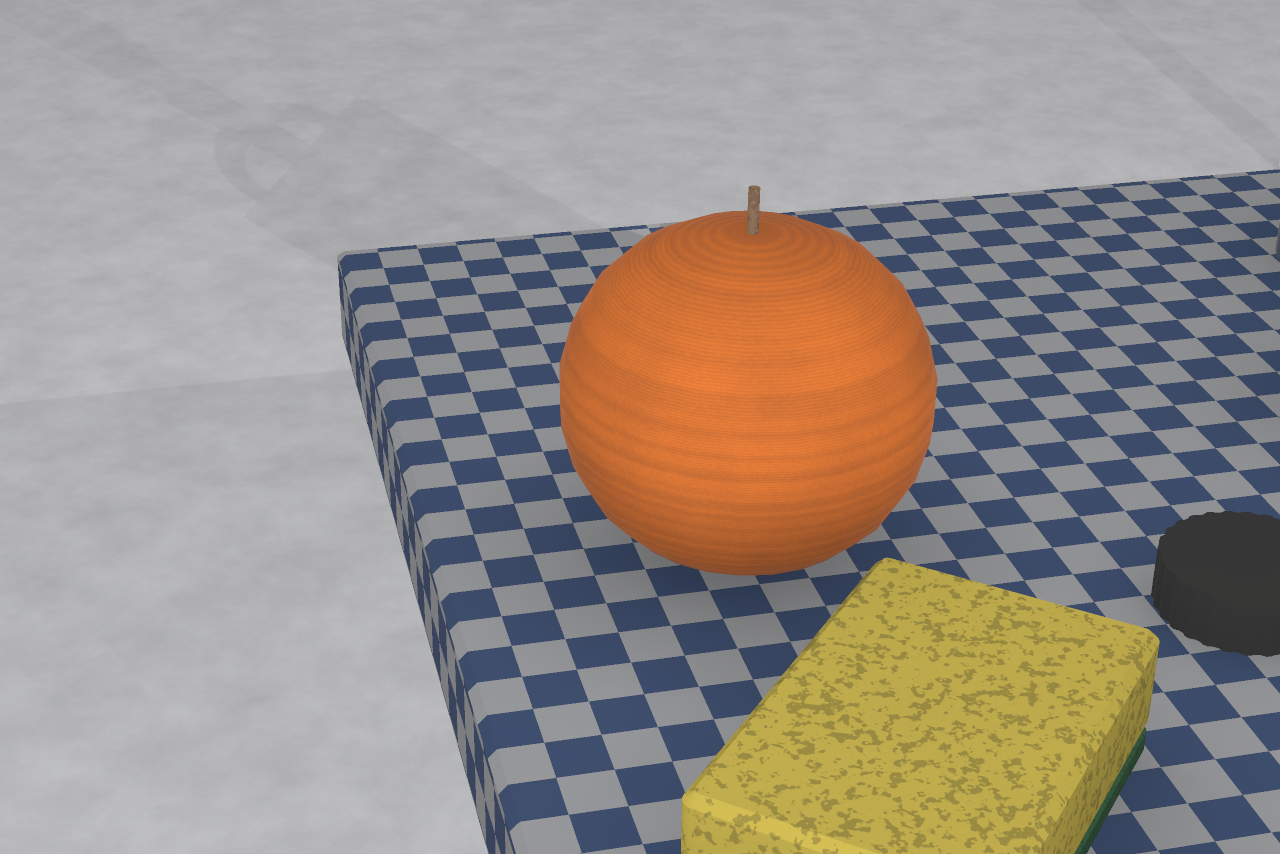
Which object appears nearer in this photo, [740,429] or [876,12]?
[740,429]

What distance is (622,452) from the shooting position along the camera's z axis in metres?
0.460

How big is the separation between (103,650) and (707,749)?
54.35 inches

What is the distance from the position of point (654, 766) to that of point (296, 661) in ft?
4.373

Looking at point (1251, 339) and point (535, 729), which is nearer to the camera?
point (535, 729)

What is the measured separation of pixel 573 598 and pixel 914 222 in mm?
231

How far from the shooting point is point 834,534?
18.33 inches

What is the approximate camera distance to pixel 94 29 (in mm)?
3072

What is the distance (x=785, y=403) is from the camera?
0.447 m

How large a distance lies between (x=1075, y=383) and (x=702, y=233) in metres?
0.148

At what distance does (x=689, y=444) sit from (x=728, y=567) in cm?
3.6

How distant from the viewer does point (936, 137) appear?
2739mm

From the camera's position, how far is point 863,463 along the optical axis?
0.457 m

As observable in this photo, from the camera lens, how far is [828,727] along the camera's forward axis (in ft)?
1.300

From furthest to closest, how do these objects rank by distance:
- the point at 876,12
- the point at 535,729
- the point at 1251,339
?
the point at 876,12
the point at 1251,339
the point at 535,729

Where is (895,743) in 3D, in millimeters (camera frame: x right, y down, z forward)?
(45, 56, 392)

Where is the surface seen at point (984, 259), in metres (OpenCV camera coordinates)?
(0.100, -0.049, 0.645)

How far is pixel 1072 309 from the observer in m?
0.616

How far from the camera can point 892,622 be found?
426 millimetres

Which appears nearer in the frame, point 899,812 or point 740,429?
point 899,812

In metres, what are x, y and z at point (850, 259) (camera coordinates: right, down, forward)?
(0.045, -0.035, 0.468)

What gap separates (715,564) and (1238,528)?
118 mm

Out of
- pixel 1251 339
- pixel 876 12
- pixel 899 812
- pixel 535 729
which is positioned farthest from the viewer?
pixel 876 12
